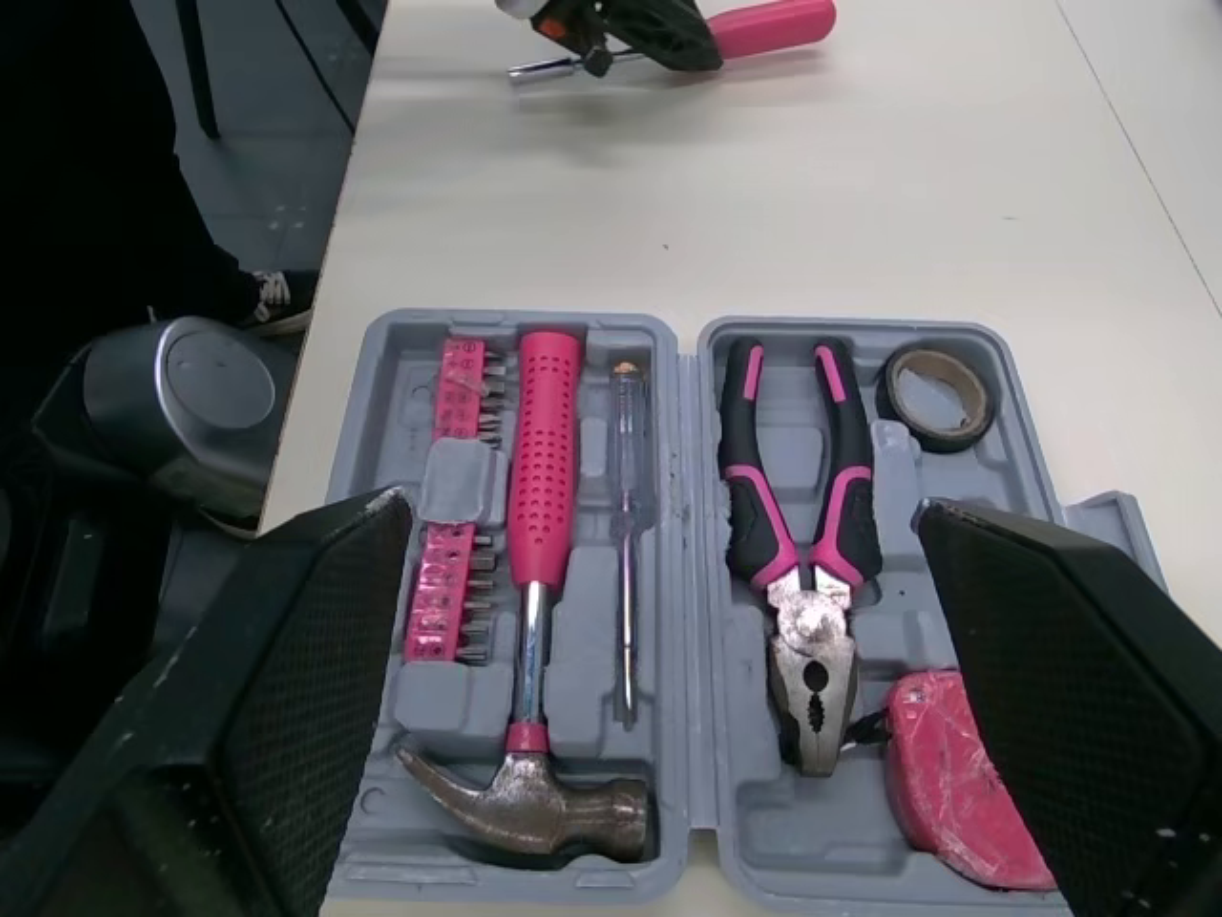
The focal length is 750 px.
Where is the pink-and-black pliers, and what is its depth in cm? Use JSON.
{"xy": [812, 650], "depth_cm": 22.3}
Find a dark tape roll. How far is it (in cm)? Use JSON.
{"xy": [927, 362], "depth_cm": 28.2}
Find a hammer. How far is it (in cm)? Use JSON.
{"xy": [527, 812], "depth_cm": 20.0}
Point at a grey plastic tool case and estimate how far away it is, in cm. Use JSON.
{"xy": [808, 845], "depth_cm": 21.0}
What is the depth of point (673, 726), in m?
0.211
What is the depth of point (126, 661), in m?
0.307
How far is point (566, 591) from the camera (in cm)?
23.3
